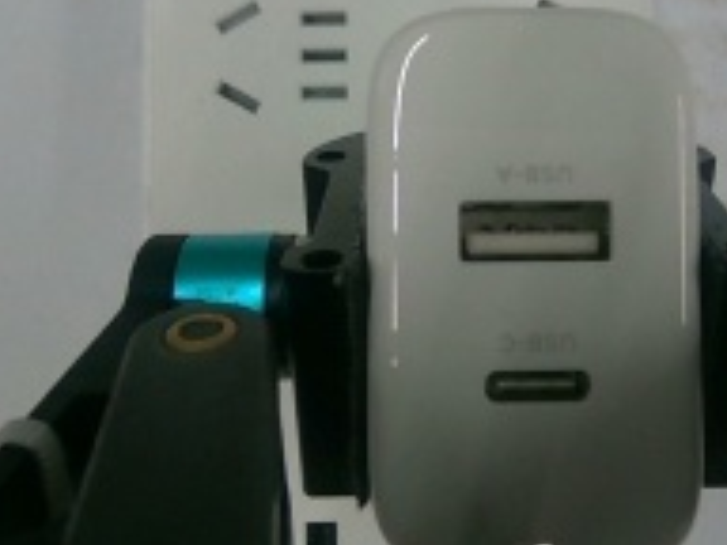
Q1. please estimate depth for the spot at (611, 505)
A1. About 8.8 cm.

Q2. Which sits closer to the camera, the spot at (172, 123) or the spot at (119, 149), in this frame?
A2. The spot at (172, 123).

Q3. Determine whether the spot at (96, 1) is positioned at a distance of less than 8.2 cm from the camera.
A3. No.

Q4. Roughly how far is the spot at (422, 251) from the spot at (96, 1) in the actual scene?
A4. About 11.3 cm.

